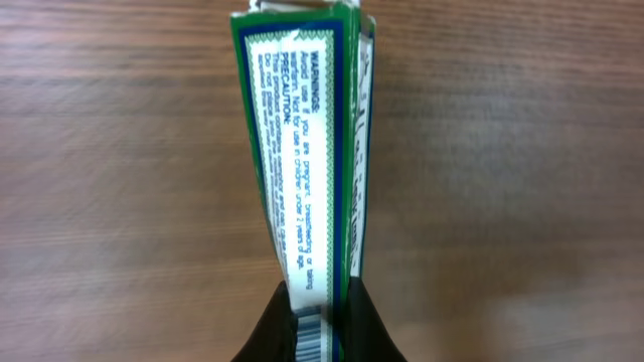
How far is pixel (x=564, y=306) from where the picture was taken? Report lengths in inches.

approximately 7.8 inches

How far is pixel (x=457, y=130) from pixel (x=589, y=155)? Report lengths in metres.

approximately 0.080 metres

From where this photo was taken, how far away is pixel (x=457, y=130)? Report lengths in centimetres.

approximately 15.0 centimetres

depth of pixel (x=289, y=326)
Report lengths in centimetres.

approximately 6.8 centimetres

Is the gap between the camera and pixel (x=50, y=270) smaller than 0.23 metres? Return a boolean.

true

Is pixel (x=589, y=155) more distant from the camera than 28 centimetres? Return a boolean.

false

